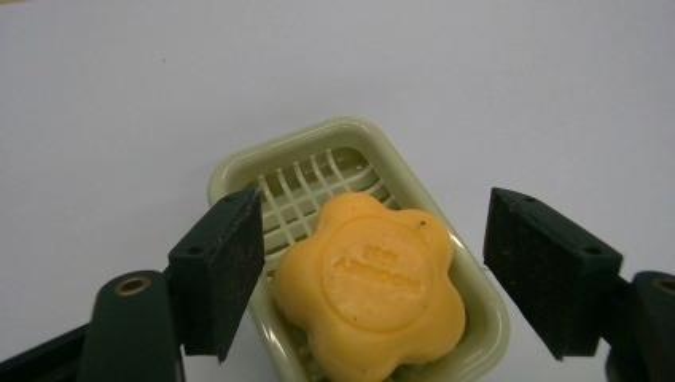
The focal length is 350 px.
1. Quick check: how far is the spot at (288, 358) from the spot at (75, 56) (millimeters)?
230
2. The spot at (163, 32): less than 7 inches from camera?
no
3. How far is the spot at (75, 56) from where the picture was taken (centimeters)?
21.7
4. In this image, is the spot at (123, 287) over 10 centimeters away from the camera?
no
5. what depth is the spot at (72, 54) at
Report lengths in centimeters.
21.7
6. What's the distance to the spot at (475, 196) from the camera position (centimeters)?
18.8
